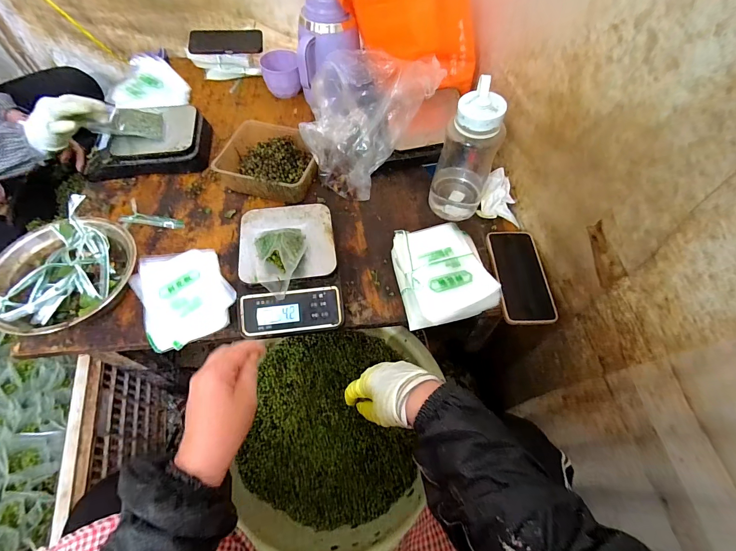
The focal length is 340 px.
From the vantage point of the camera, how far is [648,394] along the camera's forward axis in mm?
382

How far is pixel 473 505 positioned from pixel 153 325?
0.469 metres

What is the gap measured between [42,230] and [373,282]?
1.679 ft

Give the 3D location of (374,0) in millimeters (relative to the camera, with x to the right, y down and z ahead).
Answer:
(10, -476, 582)

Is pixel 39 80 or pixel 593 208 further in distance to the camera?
pixel 39 80

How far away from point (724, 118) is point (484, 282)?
27.3cm

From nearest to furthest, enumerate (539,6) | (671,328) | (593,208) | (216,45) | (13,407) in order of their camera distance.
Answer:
(671,328) < (593,208) < (539,6) < (13,407) < (216,45)

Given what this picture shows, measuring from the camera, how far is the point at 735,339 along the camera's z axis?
0.295m

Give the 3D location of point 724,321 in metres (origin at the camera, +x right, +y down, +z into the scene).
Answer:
(0.321, 0.042, 0.303)

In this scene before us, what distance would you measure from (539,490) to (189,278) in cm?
52.9

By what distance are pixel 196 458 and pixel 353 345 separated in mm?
358

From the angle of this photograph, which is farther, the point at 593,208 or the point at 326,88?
the point at 326,88

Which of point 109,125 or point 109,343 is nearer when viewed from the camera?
point 109,343

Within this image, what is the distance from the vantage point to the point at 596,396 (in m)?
0.464

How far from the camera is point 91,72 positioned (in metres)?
0.882

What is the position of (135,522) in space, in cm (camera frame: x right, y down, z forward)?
(-18.1, 19.3, 26.2)

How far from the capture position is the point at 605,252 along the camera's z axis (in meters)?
0.430

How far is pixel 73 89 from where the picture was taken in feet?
2.689

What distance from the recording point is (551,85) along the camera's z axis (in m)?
0.497

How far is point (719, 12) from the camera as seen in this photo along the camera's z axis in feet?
0.931

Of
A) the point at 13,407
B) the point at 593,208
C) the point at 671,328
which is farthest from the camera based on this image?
the point at 13,407

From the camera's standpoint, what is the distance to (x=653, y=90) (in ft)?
1.138

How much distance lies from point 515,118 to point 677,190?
333 millimetres
